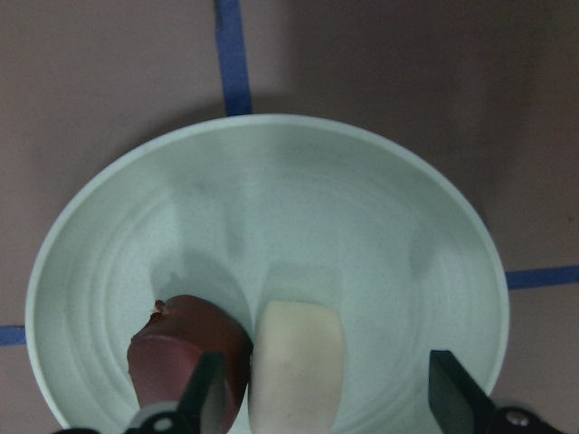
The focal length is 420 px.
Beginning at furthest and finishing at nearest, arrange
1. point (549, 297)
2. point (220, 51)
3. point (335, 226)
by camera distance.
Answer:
point (549, 297), point (335, 226), point (220, 51)

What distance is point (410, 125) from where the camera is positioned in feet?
0.556

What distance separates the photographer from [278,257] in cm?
18.4

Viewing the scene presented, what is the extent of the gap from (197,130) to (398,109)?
0.080 m

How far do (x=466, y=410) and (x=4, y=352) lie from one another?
204 millimetres

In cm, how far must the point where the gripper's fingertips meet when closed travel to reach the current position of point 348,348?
4.5

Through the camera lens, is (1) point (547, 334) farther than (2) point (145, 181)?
Yes

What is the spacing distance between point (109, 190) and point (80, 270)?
4.3cm

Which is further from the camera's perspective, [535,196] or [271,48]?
[535,196]

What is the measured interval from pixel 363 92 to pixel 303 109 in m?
0.024

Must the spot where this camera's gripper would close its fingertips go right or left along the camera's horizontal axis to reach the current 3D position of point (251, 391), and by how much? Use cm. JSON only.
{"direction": "left", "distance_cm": 2.8}

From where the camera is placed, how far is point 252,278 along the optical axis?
187mm

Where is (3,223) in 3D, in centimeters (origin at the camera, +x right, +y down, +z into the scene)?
(-12.2, 0.3, 17.6)

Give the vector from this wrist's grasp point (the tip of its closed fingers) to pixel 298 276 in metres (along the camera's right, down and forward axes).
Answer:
(-0.010, -0.032, 0.027)

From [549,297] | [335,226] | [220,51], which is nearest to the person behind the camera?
[220,51]

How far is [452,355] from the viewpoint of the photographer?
144mm

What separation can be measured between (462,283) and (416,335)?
0.036 meters

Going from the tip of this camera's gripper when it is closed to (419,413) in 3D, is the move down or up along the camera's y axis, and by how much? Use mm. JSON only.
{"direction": "down", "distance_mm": 38}

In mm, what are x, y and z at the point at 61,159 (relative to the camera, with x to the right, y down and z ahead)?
(-93, -23, 167)

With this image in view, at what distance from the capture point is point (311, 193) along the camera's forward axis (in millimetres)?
173

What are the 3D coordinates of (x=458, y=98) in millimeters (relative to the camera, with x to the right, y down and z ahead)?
(66, -47, 167)

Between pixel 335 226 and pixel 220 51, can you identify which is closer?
pixel 220 51

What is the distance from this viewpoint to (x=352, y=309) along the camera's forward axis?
0.639ft

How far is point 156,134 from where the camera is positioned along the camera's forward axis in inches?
6.53

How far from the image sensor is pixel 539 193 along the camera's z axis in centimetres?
18.3

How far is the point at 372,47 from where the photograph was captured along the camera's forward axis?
159 mm
